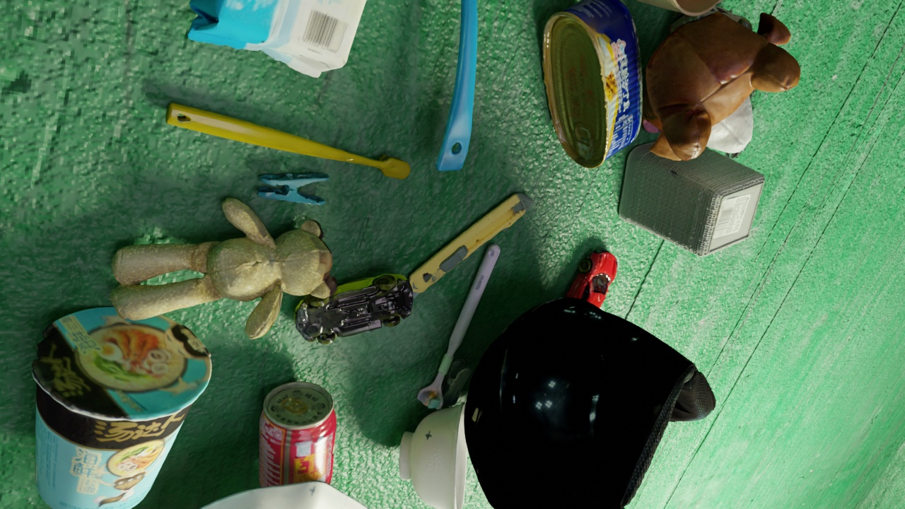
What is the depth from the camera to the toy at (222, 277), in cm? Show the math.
Edge pixels: (115, 254), (335, 288)
Real span across the line of sight ≈ 16.4 cm
Span in pixels = sqrt((335 - 115)^2 + (288 - 254)^2) = 223 px
Focal length ≈ 650 px
Distance = focal length * real span / span in pixels = 650 * 16.4 / 223 = 47.8 cm
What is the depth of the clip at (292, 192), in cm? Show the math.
Edge pixels: (257, 193), (324, 200)
Real span across the line of sight ≈ 5.1 cm
Span in pixels = sqrt((324 - 257)^2 + (200 - 193)^2) = 67 px
Distance = focal length * real span / span in pixels = 650 * 5.1 / 67 = 49.5 cm
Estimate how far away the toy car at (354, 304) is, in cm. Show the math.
Edge pixels: (295, 324), (414, 293)
Real span across the line of sight ≈ 10.7 cm
Span in pixels = sqrt((414 - 295)^2 + (324 - 293)^2) = 123 px
Distance = focal length * real span / span in pixels = 650 * 10.7 / 123 = 56.5 cm
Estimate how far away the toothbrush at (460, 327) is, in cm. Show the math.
Edge pixels: (490, 245), (428, 408)
Real span across the line of sight ≈ 17.8 cm
Span in pixels = sqrt((490 - 428)^2 + (408 - 245)^2) = 174 px
Distance = focal length * real span / span in pixels = 650 * 17.8 / 174 = 66.5 cm
